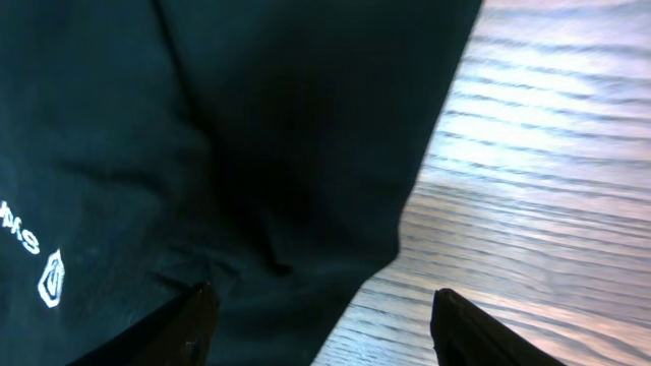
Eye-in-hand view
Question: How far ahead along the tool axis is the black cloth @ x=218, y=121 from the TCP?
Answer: About 2.7 inches.

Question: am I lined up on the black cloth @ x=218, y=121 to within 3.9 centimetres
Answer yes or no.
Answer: No.

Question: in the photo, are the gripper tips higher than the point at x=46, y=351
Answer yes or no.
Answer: Yes.

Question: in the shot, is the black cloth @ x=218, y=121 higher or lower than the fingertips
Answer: Higher.

